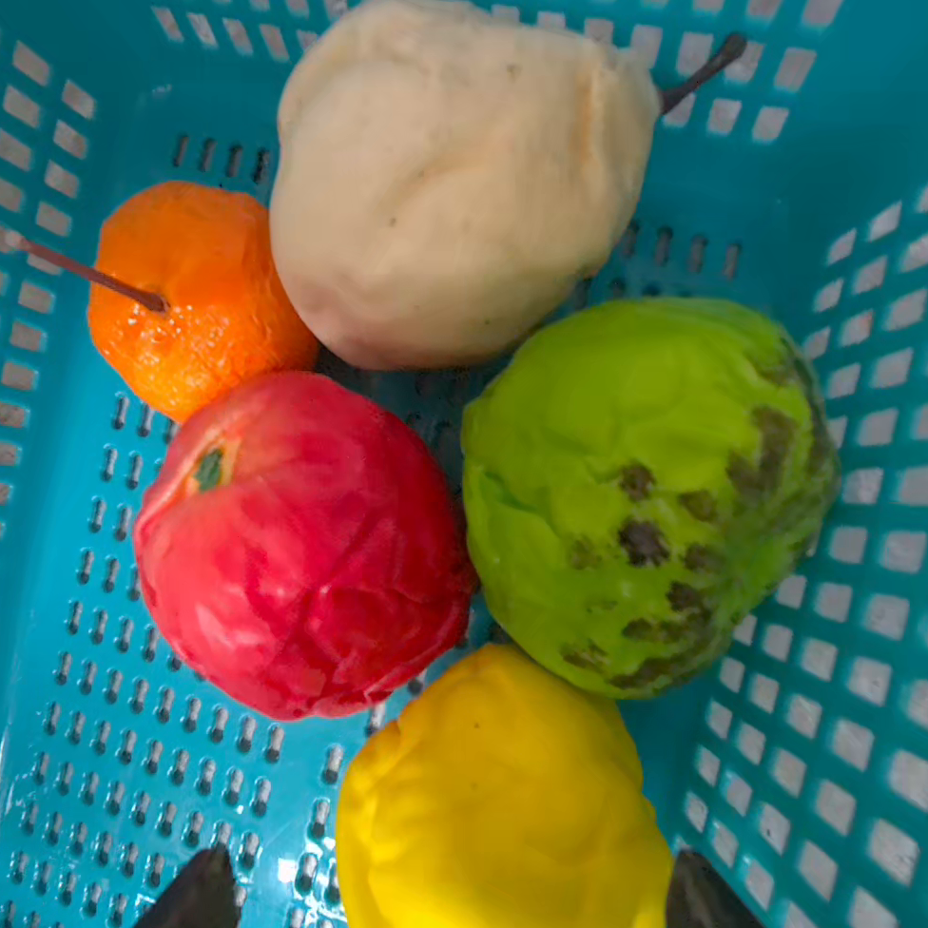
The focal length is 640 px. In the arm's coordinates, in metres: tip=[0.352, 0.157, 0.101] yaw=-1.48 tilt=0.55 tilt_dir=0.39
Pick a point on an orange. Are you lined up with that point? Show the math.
Orange: pixel (183, 243)
Going straight down, the gripper lands at: (469, 819)
Offset right in the picture ~ -0.066 m
Offset up in the picture ~ 0.110 m
Picture right, in the arm's axes = (cos(yaw), sin(yaw)) = (cos(-1.48), sin(-1.48)) = (0.091, -0.996)
Picture up, in the arm's axes = (-sin(yaw), cos(yaw)) = (0.996, 0.091)
Move = offset right * picture right + offset up * picture up = -0.066 * (0.091, -0.996) + 0.110 * (0.996, 0.091) = (0.104, 0.076) m
Target = tip + move = (0.352, 0.157) + (0.104, 0.076) = (0.456, 0.233) m
Distance to move = sqrt(0.104**2 + 0.076**2) = 0.129 m
Lined up (within 0.02 m)? 0.129 >= 0.02, so no
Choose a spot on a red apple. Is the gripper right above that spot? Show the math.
Red apple: pixel (309, 580)
Going straight down, the gripper lands at: (469, 819)
Offset right in the picture ~ -0.026 m
Offset up in the picture ~ 0.041 m
Picture right, in the arm's axes = (cos(yaw), sin(yaw)) = (cos(-1.48), sin(-1.48)) = (0.091, -0.996)
Picture up, in the arm's axes = (-sin(yaw), cos(yaw)) = (0.996, 0.091)
Move = offset right * picture right + offset up * picture up = -0.026 * (0.091, -0.996) + 0.041 * (0.996, 0.091) = (0.038, 0.030) m
Target = tip + move = (0.352, 0.157) + (0.038, 0.030) = (0.390, 0.187) m
Distance to move = sqrt(0.038**2 + 0.030**2) = 0.048 m
Lined up (within 0.02 m)? 0.048 >= 0.02, so no
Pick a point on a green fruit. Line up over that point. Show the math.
Green fruit: pixel (651, 461)
Going straight down, the gripper lands at: (469, 819)
Offset right in the picture ~ 0.030 m
Offset up in the picture ~ 0.057 m
Picture right, in the arm's axes = (cos(yaw), sin(yaw)) = (cos(-1.48), sin(-1.48)) = (0.091, -0.996)
Picture up, in the arm's axes = (-sin(yaw), cos(yaw)) = (0.996, 0.091)
Move = offset right * picture right + offset up * picture up = 0.030 * (0.091, -0.996) + 0.057 * (0.996, 0.091) = (0.060, -0.025) m
Target = tip + move = (0.352, 0.157) + (0.060, -0.025) = (0.412, 0.132) m
Distance to move = sqrt(0.060**2 + (-0.025)**2) = 0.065 m
Lined up before the move (within 0.02 m)? 0.065 >= 0.02, so no
